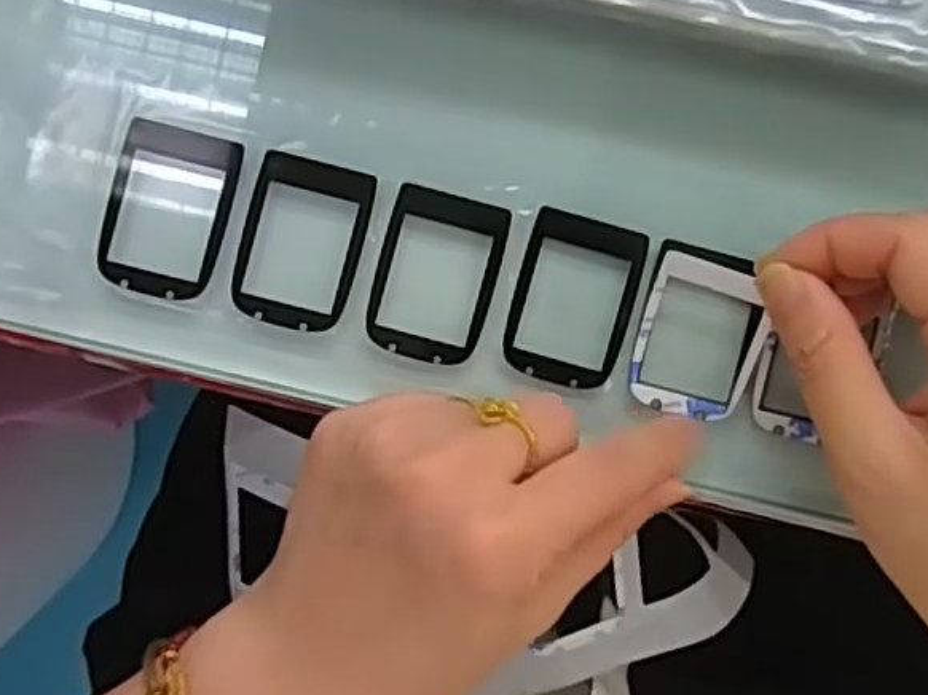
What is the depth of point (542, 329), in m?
0.294
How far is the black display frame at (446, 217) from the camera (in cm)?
29.7
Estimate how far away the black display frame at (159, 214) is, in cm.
29.5
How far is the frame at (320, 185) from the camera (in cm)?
29.6
